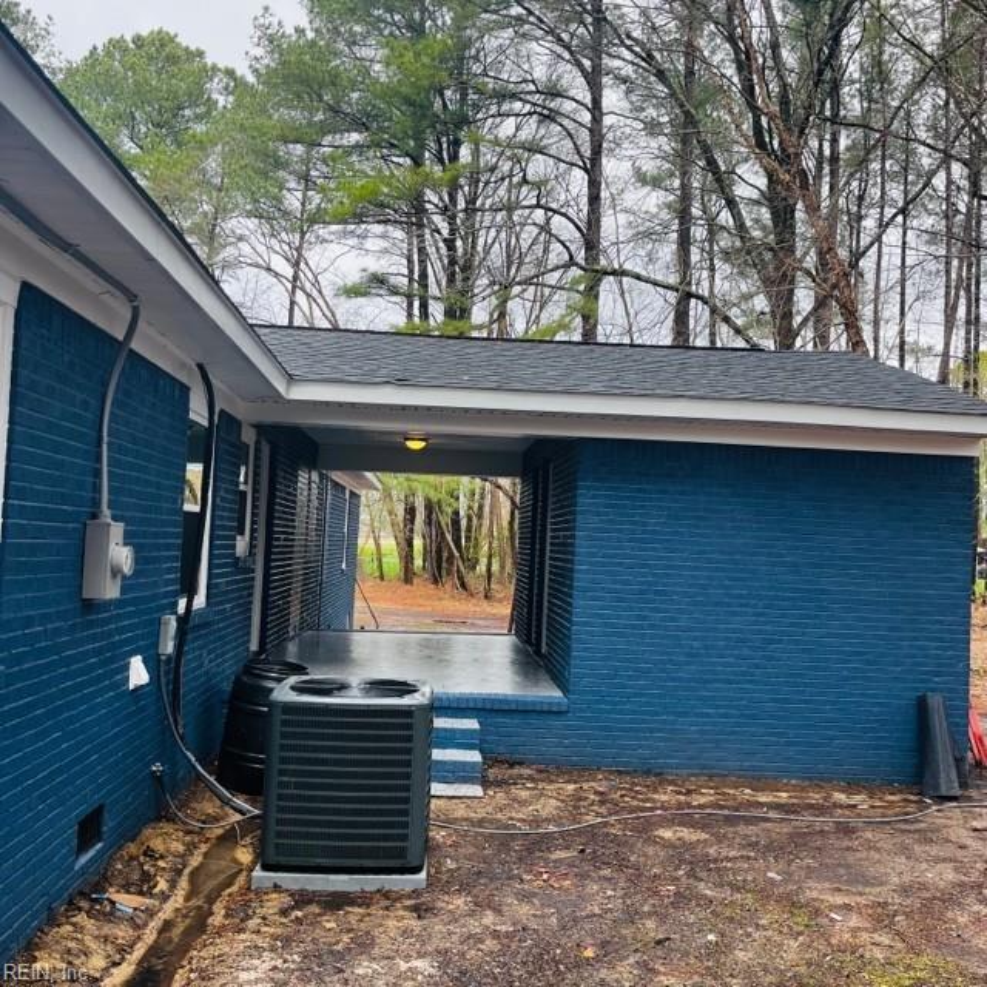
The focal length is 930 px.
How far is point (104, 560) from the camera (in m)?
3.51
